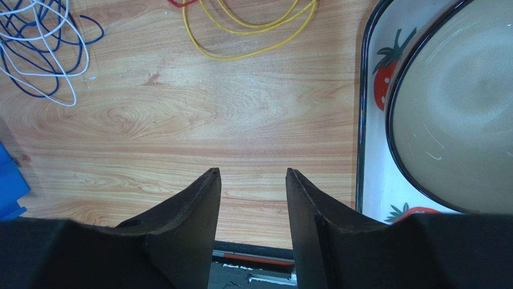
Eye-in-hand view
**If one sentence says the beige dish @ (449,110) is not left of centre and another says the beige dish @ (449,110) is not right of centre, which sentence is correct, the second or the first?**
the first

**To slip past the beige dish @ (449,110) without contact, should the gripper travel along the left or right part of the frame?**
left

